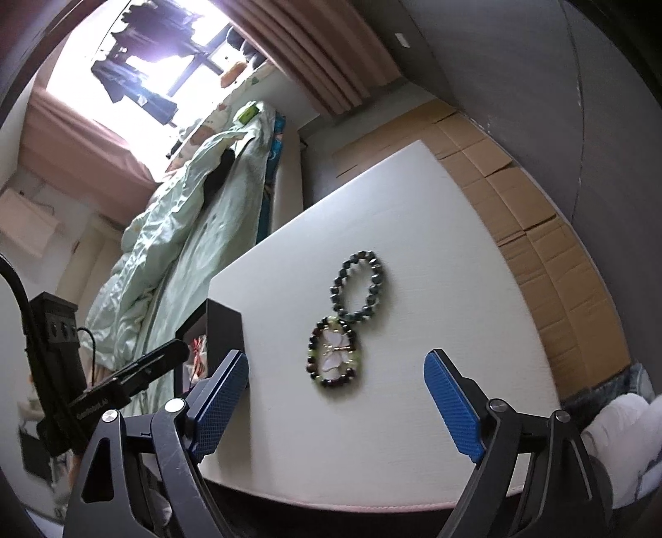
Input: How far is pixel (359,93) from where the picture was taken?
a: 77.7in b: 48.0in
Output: b
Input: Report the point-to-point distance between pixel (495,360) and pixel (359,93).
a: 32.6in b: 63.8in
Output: b
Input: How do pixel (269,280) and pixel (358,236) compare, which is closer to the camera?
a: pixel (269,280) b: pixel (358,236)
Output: b
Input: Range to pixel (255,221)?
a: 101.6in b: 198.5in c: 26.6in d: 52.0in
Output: c
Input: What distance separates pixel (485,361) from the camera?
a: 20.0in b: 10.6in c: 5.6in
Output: c
